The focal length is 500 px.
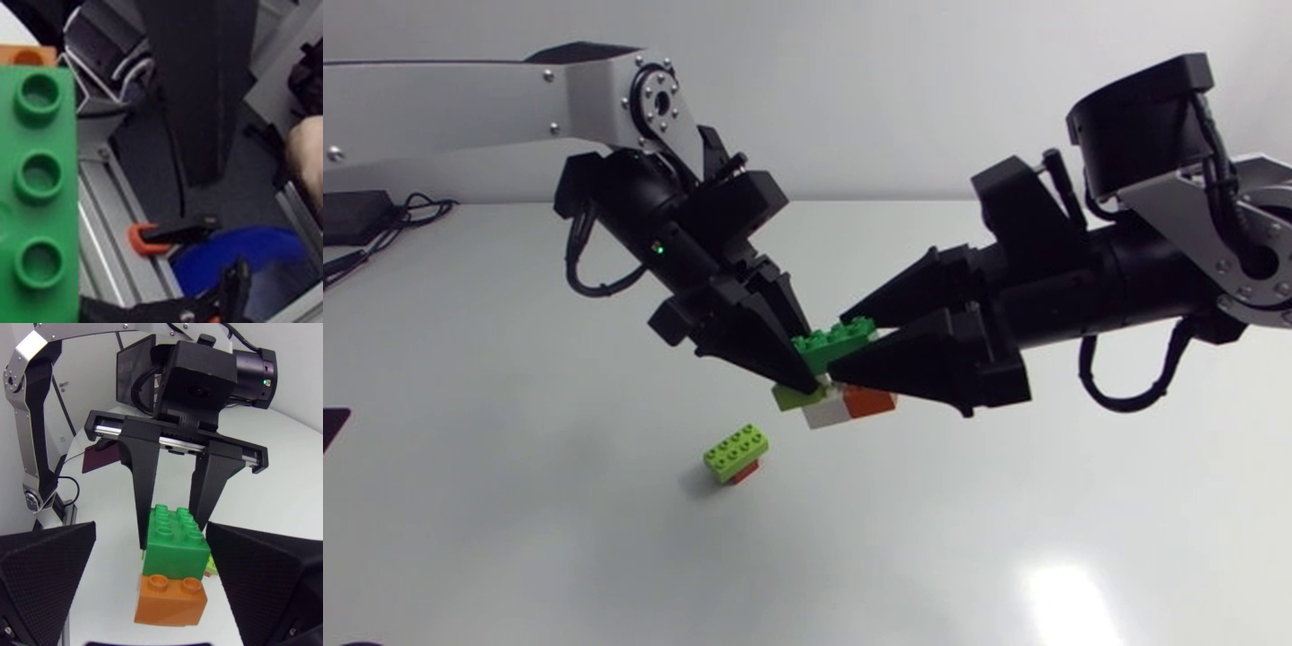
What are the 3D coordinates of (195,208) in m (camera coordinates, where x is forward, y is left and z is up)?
(2.023, -0.142, -0.186)

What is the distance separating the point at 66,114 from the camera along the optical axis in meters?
0.097

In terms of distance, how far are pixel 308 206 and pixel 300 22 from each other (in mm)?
3012

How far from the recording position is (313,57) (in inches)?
109.98

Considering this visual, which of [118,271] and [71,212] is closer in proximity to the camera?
[71,212]

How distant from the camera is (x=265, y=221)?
238.5 cm

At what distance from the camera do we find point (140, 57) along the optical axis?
396 millimetres

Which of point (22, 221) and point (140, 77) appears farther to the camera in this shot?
point (140, 77)

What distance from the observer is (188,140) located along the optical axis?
0.124 meters

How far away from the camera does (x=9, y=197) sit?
0.089 m

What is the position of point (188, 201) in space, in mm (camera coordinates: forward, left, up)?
(2026, -115, -161)

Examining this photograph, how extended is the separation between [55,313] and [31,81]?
4.5 cm

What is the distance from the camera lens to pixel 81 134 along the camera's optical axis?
0.471m

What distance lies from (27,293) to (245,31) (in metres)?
0.077

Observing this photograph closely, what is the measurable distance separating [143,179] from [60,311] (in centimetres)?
183.3

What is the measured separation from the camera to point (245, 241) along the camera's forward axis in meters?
1.274

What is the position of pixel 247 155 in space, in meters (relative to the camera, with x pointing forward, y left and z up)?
(2.791, -0.495, 0.031)

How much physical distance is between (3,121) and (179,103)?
2.01 inches

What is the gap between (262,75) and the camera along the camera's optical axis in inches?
143.06
